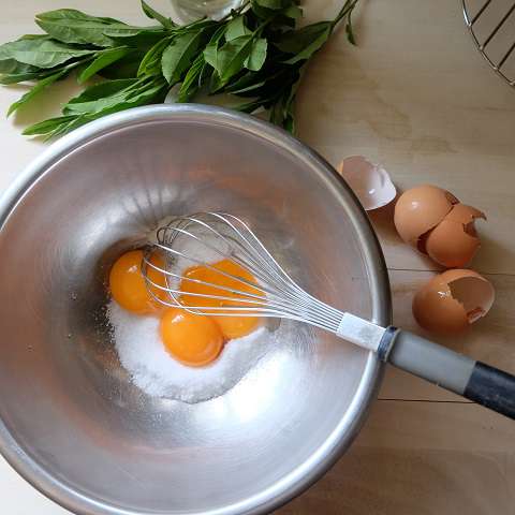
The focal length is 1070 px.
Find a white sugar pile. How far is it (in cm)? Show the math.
Pixel: (172, 371)
Opposite edges: (116, 348), (247, 371)
Size in the image = √((247 - 116)² + (371 - 348)²) = 133 px
True size ≈ 8.5 cm
Distance = focal length × true size / size in the image = 1070 × 8.5 / 133 = 68.4 cm
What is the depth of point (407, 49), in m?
0.706
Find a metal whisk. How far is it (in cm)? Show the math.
Pixel: (244, 255)
Opposite edges: (156, 236), (379, 337)
Size in the image = √((379 - 156)² + (337 - 236)²) = 245 px
True size ≈ 15.5 cm
Distance = focal length × true size / size in the image = 1070 × 15.5 / 245 = 67.7 cm
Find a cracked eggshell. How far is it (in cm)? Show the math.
Pixel: (453, 300)
Opposite edges: (414, 315), (493, 287)
Size in the image = √((493 - 414)² + (315 - 287)²) = 84 px
True size ≈ 5.2 cm
Distance = focal length × true size / size in the image = 1070 × 5.2 / 84 = 66.2 cm
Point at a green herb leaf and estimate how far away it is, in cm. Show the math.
Pixel: (117, 100)
Opposite edges: (63, 113), (165, 87)
Size in the image = √((165 - 63)² + (113 - 87)²) = 105 px
True size ≈ 6.6 cm
Distance = focal length × true size / size in the image = 1070 × 6.6 / 105 = 67.3 cm
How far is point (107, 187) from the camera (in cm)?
65.3
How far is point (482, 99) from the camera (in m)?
0.703
